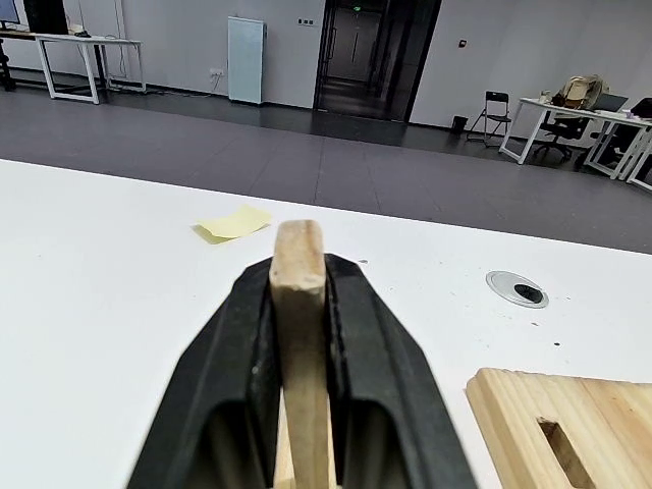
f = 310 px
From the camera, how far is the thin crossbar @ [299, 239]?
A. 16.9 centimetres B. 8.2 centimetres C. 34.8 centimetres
B
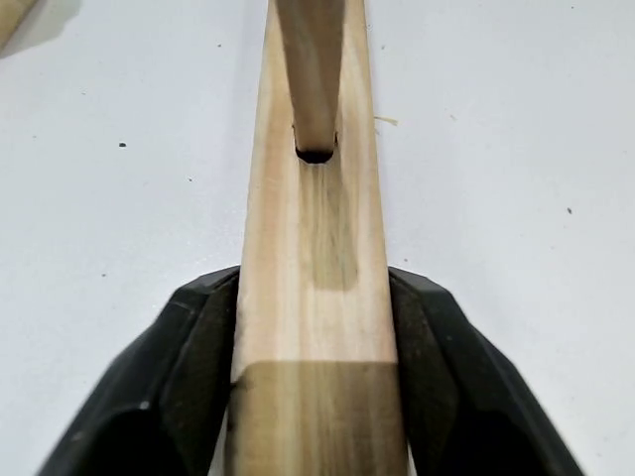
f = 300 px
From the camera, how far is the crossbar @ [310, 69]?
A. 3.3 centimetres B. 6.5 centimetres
B
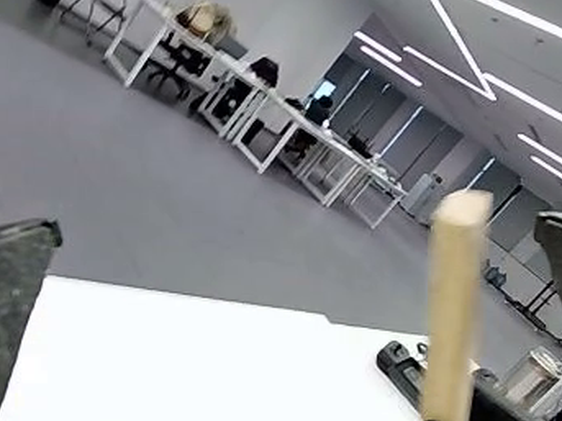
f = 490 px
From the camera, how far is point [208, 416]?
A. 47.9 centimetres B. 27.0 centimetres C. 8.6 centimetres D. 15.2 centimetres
A
